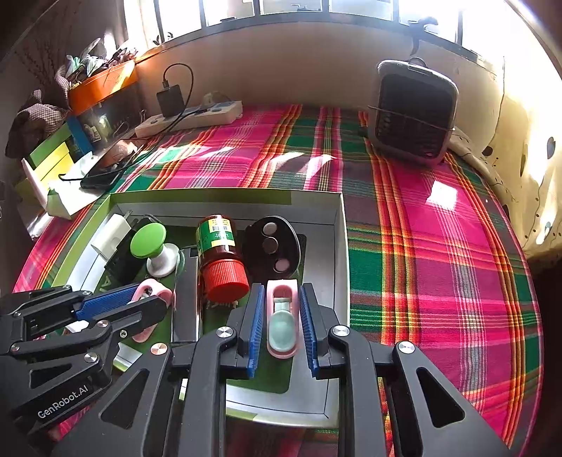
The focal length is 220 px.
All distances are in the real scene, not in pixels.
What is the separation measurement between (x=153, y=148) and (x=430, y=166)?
46.6 centimetres

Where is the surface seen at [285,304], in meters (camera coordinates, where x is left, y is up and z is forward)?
(-0.004, -0.039, 0.118)

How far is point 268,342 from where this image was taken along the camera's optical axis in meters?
0.105

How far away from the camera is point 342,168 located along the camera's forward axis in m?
0.232

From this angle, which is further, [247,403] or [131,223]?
[131,223]

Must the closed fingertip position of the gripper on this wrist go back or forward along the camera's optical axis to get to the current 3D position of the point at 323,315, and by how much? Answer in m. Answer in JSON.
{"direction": "back", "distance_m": 0.037}

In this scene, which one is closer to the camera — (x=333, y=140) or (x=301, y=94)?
(x=333, y=140)

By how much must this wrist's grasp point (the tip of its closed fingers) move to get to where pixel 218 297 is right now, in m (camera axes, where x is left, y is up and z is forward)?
(0.039, -0.002, -0.001)

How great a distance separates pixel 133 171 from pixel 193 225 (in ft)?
0.668

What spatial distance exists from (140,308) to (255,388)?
3.28 inches

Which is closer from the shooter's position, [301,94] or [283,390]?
[283,390]

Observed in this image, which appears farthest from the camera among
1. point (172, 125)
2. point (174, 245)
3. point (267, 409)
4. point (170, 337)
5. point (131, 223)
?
point (172, 125)

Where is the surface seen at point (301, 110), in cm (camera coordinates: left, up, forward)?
(-4.4, 25.0, 37.8)

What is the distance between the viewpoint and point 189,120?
1.157 feet

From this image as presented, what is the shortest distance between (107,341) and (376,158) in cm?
30.9

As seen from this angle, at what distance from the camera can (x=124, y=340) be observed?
4.69 inches

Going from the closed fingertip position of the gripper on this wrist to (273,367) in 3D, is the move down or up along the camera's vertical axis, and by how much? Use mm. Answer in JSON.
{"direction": "down", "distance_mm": 42}

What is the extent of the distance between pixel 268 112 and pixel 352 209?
0.298 m

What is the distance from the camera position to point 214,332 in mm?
77

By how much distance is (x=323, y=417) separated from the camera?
0.088 metres

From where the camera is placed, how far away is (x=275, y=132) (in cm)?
31.2

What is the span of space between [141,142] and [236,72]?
259 millimetres

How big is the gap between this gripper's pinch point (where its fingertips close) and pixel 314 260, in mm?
42

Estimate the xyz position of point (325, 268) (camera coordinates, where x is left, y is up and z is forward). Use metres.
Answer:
(-0.034, -0.024, 0.153)

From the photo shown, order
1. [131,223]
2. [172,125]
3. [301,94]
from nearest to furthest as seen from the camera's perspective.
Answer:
[131,223] < [172,125] < [301,94]

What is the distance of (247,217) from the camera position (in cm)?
18.0

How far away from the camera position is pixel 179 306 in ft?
0.428
